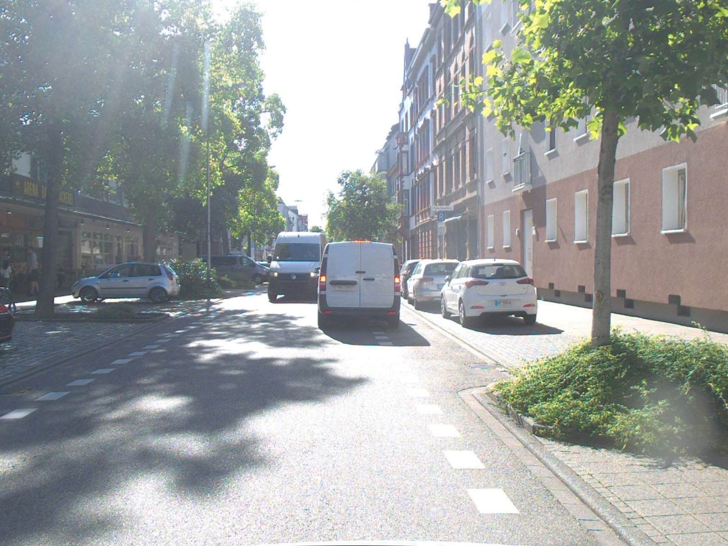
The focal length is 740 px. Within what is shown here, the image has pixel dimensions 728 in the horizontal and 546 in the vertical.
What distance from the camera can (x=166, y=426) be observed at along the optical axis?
6995 mm

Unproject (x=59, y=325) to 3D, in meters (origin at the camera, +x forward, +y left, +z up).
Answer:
(17.80, 7.41, -1.22)

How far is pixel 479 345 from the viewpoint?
13.5 meters

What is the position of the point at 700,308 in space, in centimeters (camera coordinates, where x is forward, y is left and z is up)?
(1507, -684, -70)

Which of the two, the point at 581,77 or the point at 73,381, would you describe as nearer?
the point at 581,77

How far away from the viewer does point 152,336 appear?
1584 centimetres

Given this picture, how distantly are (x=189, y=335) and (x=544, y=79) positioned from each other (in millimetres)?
10692

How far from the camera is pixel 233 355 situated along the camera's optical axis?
12121 millimetres

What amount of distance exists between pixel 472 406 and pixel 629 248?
1131cm

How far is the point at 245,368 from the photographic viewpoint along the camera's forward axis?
1052 cm

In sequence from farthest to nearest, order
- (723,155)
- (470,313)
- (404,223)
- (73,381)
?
(404,223) → (470,313) → (723,155) → (73,381)

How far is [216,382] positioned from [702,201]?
10.3m

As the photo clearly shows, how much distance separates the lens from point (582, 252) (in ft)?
69.7

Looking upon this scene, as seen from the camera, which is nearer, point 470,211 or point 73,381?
point 73,381

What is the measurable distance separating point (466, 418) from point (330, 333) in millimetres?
8409

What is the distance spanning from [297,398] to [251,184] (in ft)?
158

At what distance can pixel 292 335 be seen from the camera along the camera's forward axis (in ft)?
48.7

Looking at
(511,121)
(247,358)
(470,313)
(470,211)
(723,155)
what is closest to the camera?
(511,121)

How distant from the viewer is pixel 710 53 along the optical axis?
605cm

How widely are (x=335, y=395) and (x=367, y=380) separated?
4.33ft

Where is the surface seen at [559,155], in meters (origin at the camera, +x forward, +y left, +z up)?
(23.25, -6.16, 3.52)

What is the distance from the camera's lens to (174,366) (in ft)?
36.1
